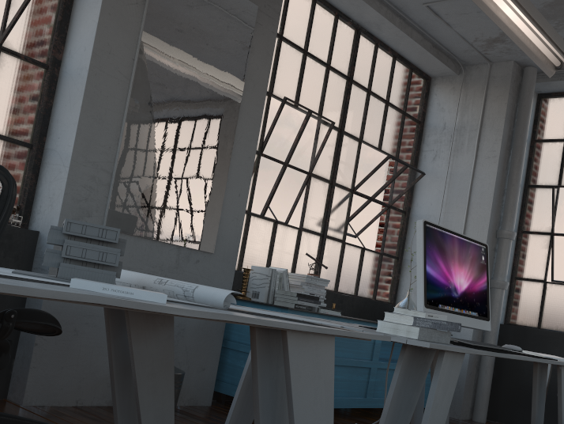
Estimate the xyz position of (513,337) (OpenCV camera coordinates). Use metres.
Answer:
(2.14, 1.16, 6.43)

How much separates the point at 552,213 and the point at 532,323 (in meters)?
1.03

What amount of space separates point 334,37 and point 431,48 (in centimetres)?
108

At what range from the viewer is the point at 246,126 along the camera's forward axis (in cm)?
465

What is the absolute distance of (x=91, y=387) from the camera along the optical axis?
3.82 m

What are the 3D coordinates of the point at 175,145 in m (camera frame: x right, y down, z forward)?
(-0.63, -0.39, 4.18)

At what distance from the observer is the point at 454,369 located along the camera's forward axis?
9.10ft

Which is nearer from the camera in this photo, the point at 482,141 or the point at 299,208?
the point at 482,141

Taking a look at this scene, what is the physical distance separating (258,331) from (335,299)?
372 cm

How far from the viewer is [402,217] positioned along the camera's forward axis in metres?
6.78

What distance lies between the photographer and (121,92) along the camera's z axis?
3.90m

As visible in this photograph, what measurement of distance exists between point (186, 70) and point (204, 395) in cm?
204

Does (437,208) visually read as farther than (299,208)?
No

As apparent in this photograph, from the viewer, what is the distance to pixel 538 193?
6.74m

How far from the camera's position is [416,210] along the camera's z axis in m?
6.79

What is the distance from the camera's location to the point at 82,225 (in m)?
2.07

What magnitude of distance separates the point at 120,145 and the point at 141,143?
0.14 m

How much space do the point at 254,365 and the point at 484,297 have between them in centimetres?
201

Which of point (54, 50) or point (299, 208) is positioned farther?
point (299, 208)

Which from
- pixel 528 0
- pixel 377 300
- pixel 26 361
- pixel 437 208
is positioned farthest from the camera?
pixel 437 208

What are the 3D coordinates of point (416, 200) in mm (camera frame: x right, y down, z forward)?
(1304, -109, 6809)

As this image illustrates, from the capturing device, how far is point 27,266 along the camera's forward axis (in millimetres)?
3691

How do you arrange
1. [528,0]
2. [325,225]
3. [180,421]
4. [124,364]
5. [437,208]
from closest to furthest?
[124,364]
[180,421]
[528,0]
[325,225]
[437,208]
